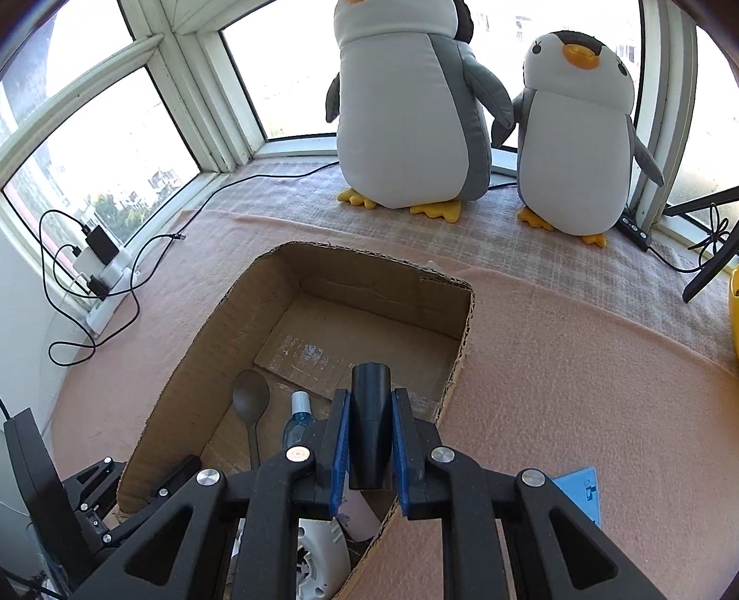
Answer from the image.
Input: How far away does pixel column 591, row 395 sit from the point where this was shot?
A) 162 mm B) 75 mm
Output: A
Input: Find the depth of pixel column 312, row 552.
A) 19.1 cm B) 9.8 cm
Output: B
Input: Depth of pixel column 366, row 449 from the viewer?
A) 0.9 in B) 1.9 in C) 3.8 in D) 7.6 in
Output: C
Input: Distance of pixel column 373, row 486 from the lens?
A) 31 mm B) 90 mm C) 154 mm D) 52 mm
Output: B
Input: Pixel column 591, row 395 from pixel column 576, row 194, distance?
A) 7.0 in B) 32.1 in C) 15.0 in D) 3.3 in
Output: A
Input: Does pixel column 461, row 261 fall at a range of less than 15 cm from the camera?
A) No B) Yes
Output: A
